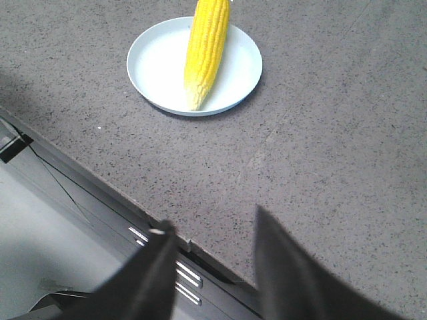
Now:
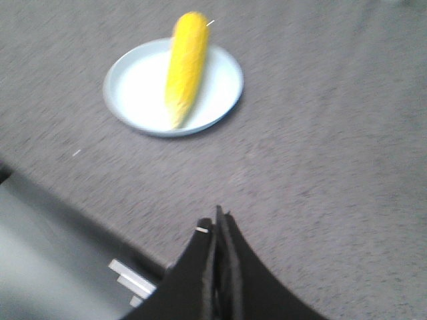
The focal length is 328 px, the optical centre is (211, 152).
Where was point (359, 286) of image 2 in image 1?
[372, 274]
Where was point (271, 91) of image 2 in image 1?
[294, 74]
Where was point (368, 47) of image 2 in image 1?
[396, 32]
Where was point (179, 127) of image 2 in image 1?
[199, 107]
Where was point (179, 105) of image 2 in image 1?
[198, 87]
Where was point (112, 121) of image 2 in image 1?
[133, 97]
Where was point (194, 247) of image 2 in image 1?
on the gripper
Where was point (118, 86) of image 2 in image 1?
[139, 63]
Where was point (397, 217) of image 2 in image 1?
[415, 208]
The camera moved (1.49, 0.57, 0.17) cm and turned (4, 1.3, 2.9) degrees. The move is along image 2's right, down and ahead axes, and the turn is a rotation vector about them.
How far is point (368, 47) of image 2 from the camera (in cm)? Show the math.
Same point in image 1: (396, 32)
Lens distortion: small
With the camera's turn undone = (396, 32) rotated by (-4, -1.3, -2.9) degrees = (377, 50)
Disparity in x = 377 − 368 = 9 px, too small to triangulate
Depth ≈ 54.9 cm
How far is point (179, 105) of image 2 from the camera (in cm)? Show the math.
Same point in image 1: (198, 87)
Lens distortion: small
With the camera's turn undone = (198, 87) rotated by (-4, -1.3, -2.9) degrees = (188, 111)
Disparity in x = 188 − 179 = 9 px, too small to triangulate
Depth ≈ 41.2 cm
